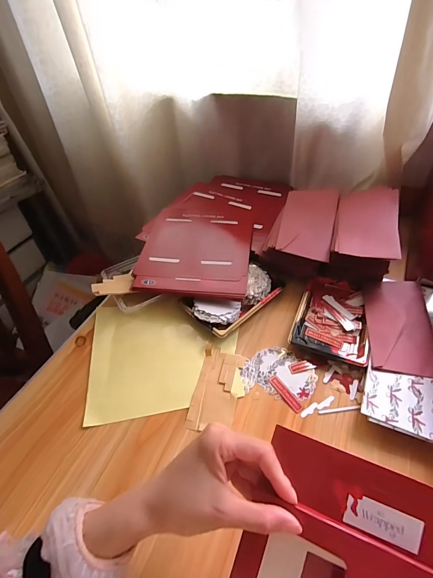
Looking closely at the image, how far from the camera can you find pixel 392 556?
0.23 meters

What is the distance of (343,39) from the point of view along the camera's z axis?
0.53 metres

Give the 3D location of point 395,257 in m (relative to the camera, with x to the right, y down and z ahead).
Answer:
(0.279, -0.049, 0.490)

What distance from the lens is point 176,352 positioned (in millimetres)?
501

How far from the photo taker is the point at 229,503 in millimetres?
251

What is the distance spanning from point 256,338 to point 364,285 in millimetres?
214

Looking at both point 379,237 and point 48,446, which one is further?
point 379,237

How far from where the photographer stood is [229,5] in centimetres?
61.0

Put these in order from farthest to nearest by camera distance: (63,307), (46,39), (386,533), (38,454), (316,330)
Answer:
(63,307)
(46,39)
(316,330)
(38,454)
(386,533)

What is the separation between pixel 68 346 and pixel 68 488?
0.707ft

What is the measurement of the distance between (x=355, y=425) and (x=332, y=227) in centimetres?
33.1

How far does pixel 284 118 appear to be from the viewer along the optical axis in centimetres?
69.0

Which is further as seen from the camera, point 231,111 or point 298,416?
point 231,111

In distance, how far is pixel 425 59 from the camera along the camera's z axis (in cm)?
46.9

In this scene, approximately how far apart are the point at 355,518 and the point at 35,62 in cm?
105.9

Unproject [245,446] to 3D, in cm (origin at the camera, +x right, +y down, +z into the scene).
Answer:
(2.4, 13.1, 26.2)

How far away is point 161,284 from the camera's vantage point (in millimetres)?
547

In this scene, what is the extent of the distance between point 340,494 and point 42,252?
4.061ft

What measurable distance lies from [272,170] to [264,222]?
8.48 inches

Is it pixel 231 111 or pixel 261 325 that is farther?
pixel 231 111

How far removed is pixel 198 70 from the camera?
716mm

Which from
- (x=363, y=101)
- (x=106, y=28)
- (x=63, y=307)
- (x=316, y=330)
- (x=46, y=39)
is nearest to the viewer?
(x=316, y=330)

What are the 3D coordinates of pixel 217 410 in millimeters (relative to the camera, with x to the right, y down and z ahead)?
(1, 165, 428)
